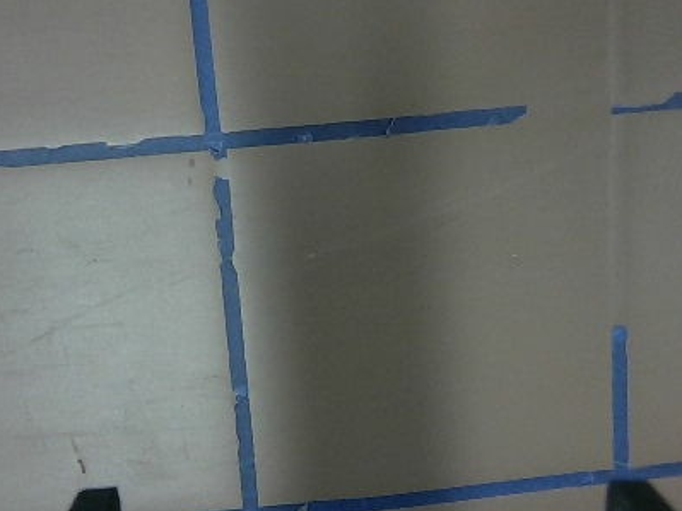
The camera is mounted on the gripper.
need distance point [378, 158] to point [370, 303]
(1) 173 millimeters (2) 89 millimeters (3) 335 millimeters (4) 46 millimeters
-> (2)
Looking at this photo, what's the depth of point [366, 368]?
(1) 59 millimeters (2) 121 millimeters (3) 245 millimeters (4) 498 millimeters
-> (4)
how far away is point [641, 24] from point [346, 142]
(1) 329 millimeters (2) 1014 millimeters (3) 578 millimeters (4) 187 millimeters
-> (4)
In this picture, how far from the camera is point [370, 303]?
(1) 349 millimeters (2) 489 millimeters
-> (2)
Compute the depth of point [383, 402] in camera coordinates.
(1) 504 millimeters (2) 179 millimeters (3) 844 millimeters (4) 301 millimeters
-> (1)
